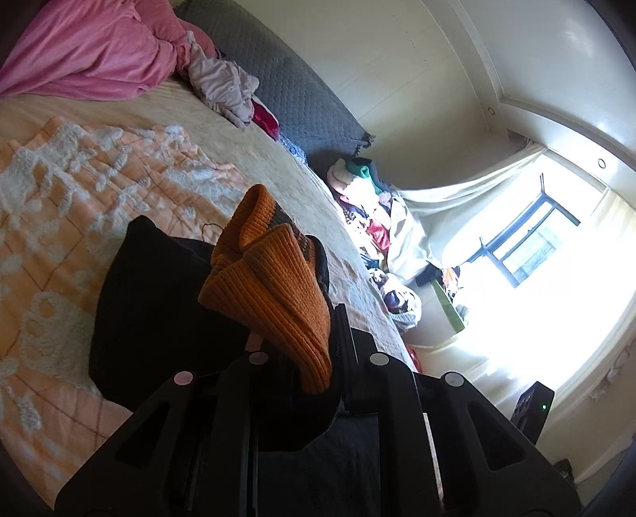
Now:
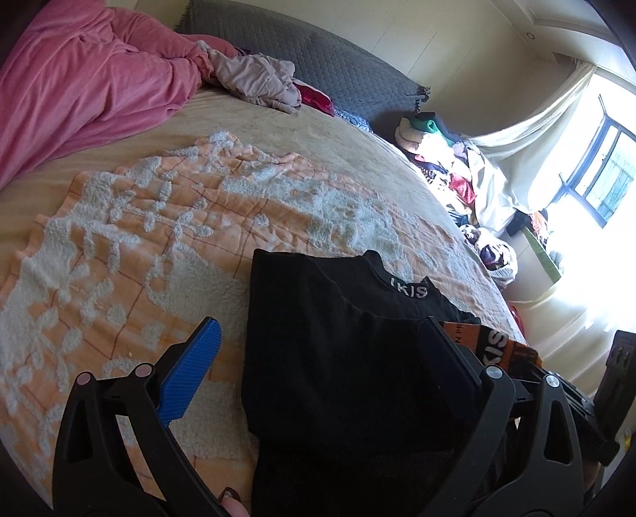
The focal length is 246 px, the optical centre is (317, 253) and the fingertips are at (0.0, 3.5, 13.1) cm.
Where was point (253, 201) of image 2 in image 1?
[188, 193]
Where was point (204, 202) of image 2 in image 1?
[148, 182]
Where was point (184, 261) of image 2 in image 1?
[121, 225]
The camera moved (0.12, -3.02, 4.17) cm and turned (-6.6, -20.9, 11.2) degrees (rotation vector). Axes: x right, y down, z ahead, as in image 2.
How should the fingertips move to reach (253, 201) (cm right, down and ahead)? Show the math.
Match in image 1: (188, 193)
Lens distortion: too large to triangulate
Estimated depth ≈ 30.6 cm
Right of the camera ≈ -8.3 cm
Down from the camera ≈ -6.8 cm
Offset = (right, down, depth) − fingertips = (-8.3, -6.8, 30.6) − (0.0, 3.5, 13.1) = (-8.3, -10.3, 17.5) cm
Between the fingers? no
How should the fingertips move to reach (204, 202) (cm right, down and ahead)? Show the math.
Match in image 1: (148, 182)
Lens distortion: too large to triangulate
Estimated depth ≈ 26.8 cm
Right of the camera ≈ -13.6 cm
Down from the camera ≈ -6.1 cm
Offset = (right, down, depth) − fingertips = (-13.6, -6.1, 26.8) − (0.0, 3.5, 13.1) = (-13.6, -9.6, 13.7) cm
Between the fingers? no
